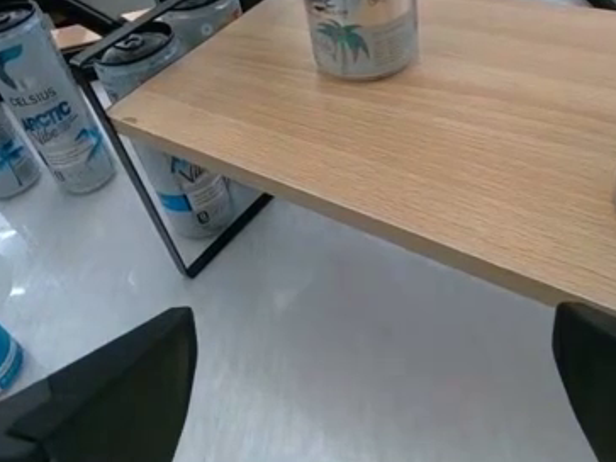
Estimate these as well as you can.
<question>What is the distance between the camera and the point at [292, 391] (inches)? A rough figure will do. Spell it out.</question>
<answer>Thirteen inches</answer>
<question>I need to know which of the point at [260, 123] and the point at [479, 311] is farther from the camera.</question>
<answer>The point at [479, 311]</answer>
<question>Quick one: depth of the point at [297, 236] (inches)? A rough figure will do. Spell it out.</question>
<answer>Seventeen inches</answer>
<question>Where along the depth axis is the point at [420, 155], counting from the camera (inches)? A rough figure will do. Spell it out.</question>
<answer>Ten inches</answer>
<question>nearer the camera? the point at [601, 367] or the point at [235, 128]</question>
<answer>The point at [601, 367]</answer>
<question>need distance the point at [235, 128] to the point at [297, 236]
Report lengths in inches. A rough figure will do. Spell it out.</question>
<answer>Six inches</answer>
